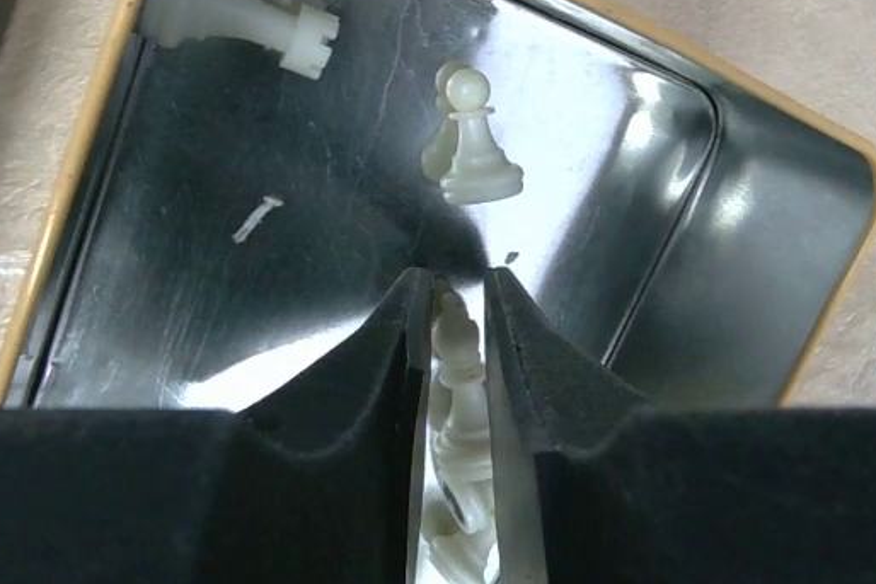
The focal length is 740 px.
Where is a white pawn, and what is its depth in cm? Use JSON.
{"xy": [483, 179], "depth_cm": 14.1}
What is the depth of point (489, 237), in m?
0.154
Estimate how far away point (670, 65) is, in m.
0.146
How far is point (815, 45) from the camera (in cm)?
16.4
